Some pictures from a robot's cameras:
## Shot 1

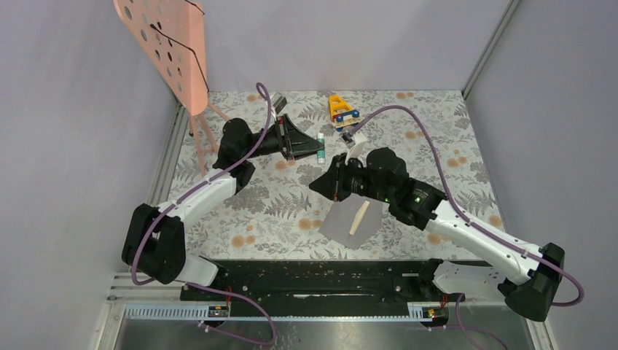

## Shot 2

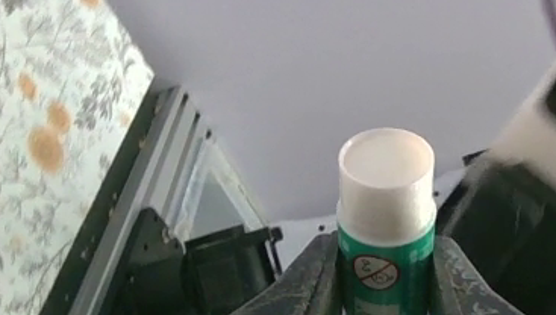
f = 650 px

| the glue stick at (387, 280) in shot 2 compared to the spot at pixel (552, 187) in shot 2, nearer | the glue stick at (387, 280) in shot 2 |
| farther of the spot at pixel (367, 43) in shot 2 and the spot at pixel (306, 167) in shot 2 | the spot at pixel (306, 167) in shot 2 |
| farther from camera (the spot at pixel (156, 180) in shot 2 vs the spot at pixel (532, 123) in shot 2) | the spot at pixel (156, 180) in shot 2 |
